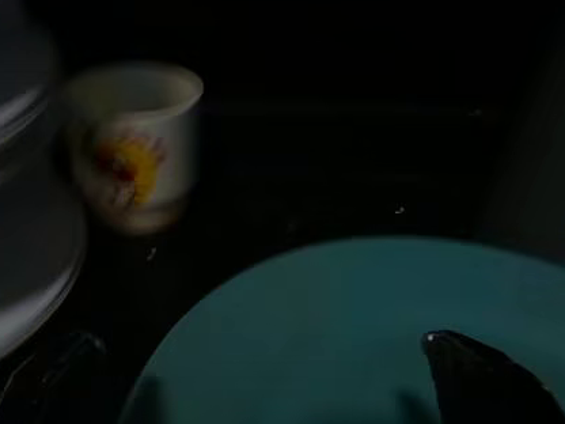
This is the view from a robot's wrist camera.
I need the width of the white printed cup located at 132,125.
The white printed cup located at 132,125: about 74 mm.
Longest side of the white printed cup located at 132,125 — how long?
It measures roughly 111 mm.
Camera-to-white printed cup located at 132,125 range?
Depth: 307 mm.
